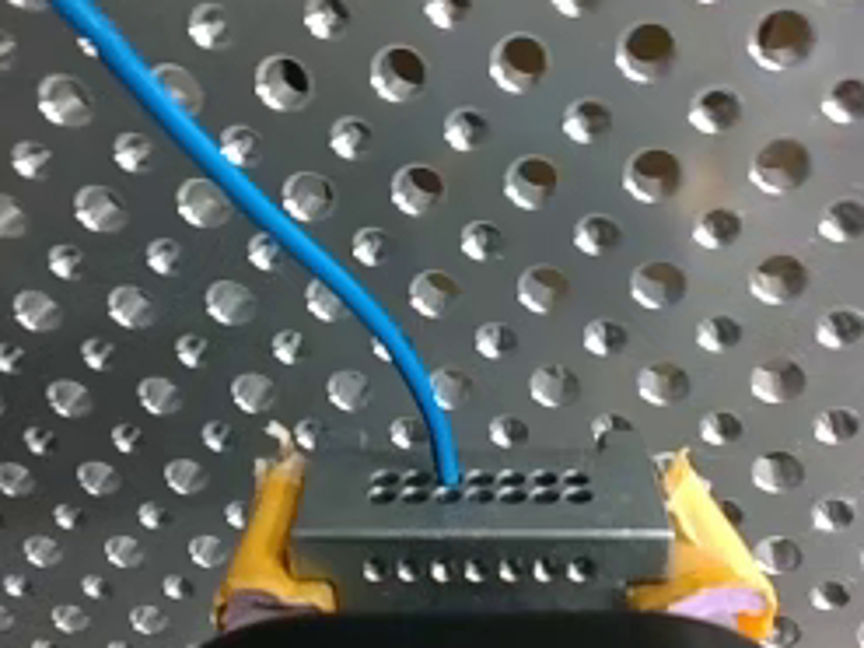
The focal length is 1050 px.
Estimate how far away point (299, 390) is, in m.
0.208
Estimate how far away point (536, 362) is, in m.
0.197
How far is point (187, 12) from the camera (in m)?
0.174
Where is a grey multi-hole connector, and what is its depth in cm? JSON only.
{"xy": [536, 537], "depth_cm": 11.1}
